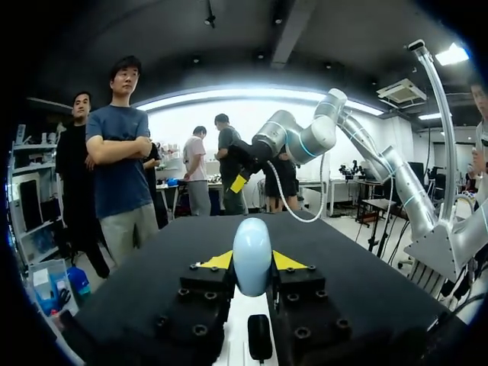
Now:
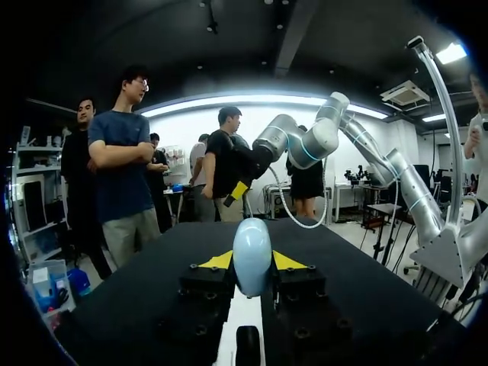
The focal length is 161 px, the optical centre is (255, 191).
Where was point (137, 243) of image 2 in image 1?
[136, 239]
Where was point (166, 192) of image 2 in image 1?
[161, 187]
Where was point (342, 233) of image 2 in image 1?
[338, 227]
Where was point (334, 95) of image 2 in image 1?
[332, 92]
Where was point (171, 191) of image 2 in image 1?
[167, 186]
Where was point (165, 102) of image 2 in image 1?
[160, 96]
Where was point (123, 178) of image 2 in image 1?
[121, 174]
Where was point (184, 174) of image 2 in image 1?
[179, 168]
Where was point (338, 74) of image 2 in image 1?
[336, 69]
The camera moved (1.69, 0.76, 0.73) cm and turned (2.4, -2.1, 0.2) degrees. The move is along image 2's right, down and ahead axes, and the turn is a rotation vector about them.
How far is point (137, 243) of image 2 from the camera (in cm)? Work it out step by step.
Same point in image 1: (136, 239)
Lens distortion: too large to triangulate
Depth by eye ≈ 72.7 cm
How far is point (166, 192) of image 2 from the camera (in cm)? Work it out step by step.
Same point in image 1: (161, 187)
Lens distortion: too large to triangulate
Depth by eye ≈ 258.8 cm
